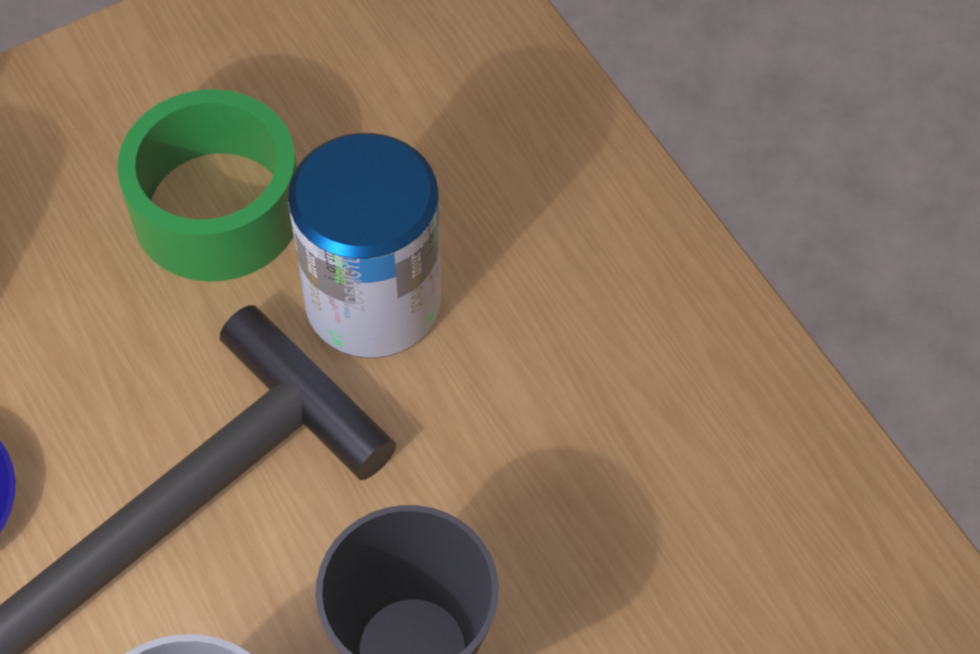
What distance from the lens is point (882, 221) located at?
1870mm

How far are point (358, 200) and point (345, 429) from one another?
0.119 metres

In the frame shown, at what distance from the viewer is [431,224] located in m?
0.844

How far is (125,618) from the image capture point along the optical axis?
2.791 feet

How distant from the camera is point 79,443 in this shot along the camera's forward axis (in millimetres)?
897

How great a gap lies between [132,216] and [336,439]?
6.80 inches

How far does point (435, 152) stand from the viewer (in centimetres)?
99.0

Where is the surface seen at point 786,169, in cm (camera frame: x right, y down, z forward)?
(32.8, -17.4, 190.2)

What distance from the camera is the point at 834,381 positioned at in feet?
3.019

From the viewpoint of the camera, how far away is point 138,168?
937mm

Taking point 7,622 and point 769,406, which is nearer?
point 7,622

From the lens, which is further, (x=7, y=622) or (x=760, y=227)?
(x=760, y=227)

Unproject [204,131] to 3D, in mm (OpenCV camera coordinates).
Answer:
(-160, -110, 967)

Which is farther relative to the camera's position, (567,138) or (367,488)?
(567,138)

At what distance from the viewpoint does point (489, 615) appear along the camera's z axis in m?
0.764

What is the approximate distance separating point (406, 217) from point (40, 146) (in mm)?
269

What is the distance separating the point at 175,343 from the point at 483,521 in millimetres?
195

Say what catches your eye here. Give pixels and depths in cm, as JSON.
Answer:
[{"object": "can", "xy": [367, 243], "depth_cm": 83.0}]
